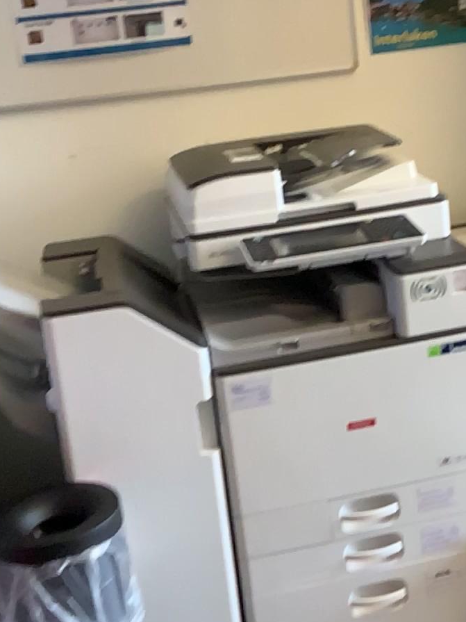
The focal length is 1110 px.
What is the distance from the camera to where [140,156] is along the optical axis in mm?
2815

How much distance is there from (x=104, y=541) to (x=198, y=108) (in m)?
1.16

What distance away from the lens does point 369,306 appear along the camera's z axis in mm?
2342

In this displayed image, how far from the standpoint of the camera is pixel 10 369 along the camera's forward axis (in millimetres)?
2459

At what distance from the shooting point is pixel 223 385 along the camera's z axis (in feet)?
7.44

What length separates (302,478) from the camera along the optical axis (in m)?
2.35

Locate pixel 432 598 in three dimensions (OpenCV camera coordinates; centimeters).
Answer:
(45, 64, 250)

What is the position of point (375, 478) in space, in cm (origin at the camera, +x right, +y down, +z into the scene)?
(31, 36, 238)

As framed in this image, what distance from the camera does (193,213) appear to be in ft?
7.74

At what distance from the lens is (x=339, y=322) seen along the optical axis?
7.77ft

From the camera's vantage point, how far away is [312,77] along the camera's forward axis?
2812 millimetres

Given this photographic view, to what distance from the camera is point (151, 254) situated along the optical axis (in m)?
2.76

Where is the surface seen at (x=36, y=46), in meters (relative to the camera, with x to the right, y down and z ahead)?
(-0.47, -0.64, 2.68)
